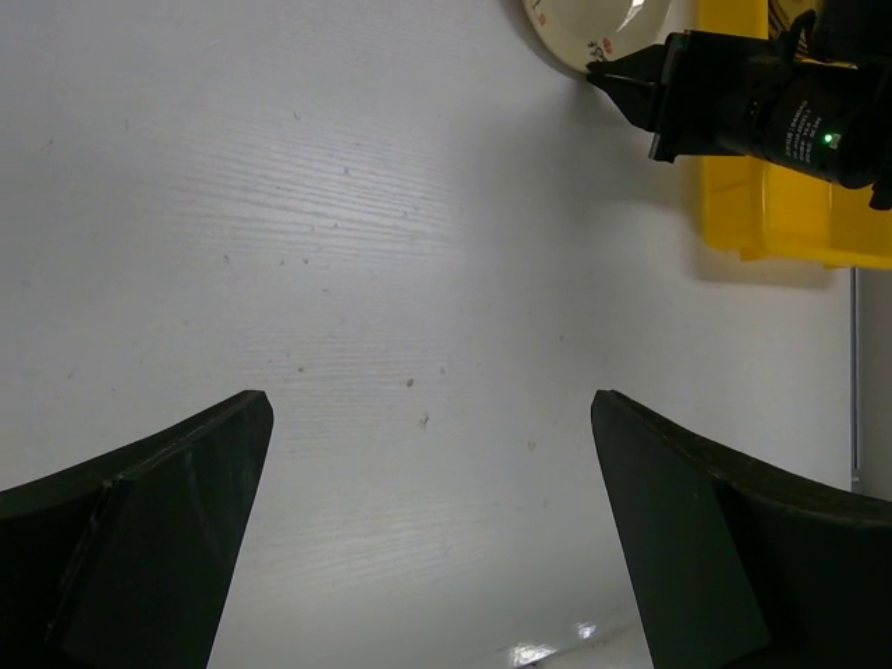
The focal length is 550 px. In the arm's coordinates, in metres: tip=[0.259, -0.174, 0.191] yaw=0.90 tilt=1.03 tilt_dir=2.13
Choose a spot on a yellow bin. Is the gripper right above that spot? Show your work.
Yellow bin: pixel (767, 209)
Going straight down, the gripper lands at: (281, 387)
Gap right in the image ≈ 0.374 m
Gap up in the image ≈ 0.141 m
Image right, in the arm's axes = (cos(yaw), sin(yaw)) = (cos(0.90), sin(0.90)) = (0.622, 0.783)
Image up, in the arm's axes = (-sin(yaw), cos(yaw)) = (-0.783, 0.622)
Move = gap right · image right + gap up · image up = 0.374 · (0.622, 0.783) + 0.141 · (-0.783, 0.622) = (0.122, 0.381) m
New position = tip + move = (0.259, -0.174) + (0.122, 0.381) = (0.381, 0.207) m
Distance to move = √(0.122² + 0.381²) = 0.400 m
Lined up (within 0.02 m)? 0.400 ≥ 0.02, so no
